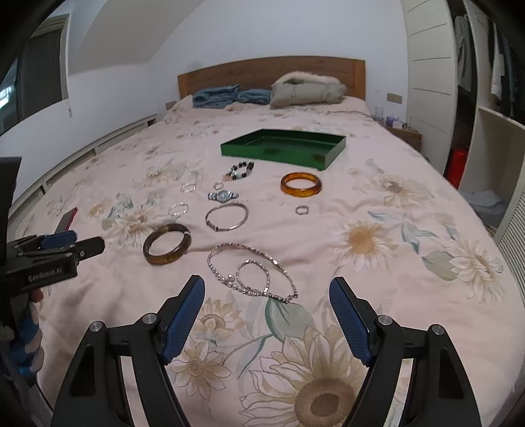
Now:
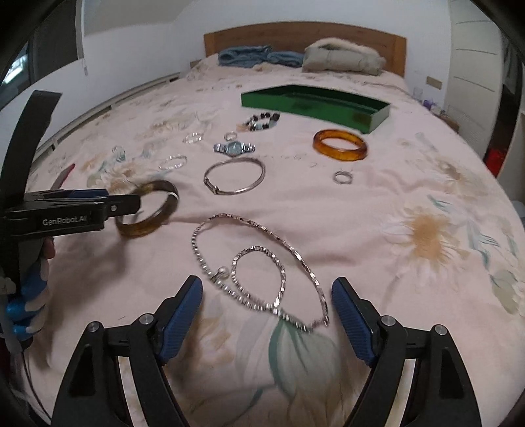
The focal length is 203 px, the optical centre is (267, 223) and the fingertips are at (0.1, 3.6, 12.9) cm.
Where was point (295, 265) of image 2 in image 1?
[274, 267]
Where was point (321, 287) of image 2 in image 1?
[290, 277]
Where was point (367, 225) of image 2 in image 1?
[318, 238]
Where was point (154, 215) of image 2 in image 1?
[176, 248]
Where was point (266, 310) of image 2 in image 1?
[260, 294]
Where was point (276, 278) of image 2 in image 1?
[264, 276]
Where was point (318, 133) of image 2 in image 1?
[283, 177]
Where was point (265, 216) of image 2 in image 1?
[252, 241]
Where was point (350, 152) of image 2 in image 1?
[307, 189]
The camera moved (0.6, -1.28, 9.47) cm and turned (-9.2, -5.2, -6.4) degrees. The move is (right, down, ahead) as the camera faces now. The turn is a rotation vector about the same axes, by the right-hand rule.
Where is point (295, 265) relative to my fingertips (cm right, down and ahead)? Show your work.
Match in image 1: (274, 267)
Lens distortion: small
With the camera's turn undone = (274, 267) rotated by (9.2, 5.2, 6.4) degrees = (289, 235)
Shift in y = 235 − 265 = -30 px
Pixels from centre = 235 − 223 = 12 px
Depth = (focal length × move down − pixels from centre × move ahead) ÷ shift = (203 × (-1.28) − 12 × 9.47) ÷ (-30) = (-259.84 − 113.64) ÷ (-30) = -373.48 ÷ (-30) = 12.4 cm
Right of the camera = (x − centre x) × depth ÷ focal length = (295 − 267) × 12.4 ÷ 203 = 1.7 cm
Down from the camera = (y − centre y) × depth ÷ focal length = (265 − 223) × 12.4 ÷ 203 = 2.6 cm
Offset = (right, down, depth) − fingertips = (1.7, 2.6, 12.4) − (0.1, 3.6, 12.9) = (1.6, -1.0, -0.5) cm
Is that point where the fingertips would close? maybe
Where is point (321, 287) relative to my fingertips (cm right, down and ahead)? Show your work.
Match in image 1: (290, 277)
Lens distortion: small
With the camera's turn undone = (290, 277) rotated by (9.2, 5.2, 6.4) degrees = (304, 247)
Shift in y = 247 − 287 = -40 px
Pixels from centre = 247 − 223 = 24 px
Depth = (focal length × move down − pixels from centre × move ahead) ÷ shift = (203 × (-1.28) − 24 × 9.47) ÷ (-40) = (-259.84 − 227.28) ÷ (-40) = -487.12 ÷ (-40) = 12.2 cm
Right of the camera ≈ 3.5 cm
Down from the camera ≈ 4.0 cm
Offset = (right, down, depth) − fingertips = (3.5, 4.0, 12.2) − (0.1, 3.6, 12.9) = (3.4, 0.4, -0.7) cm
Is that point where the fingertips would close? maybe
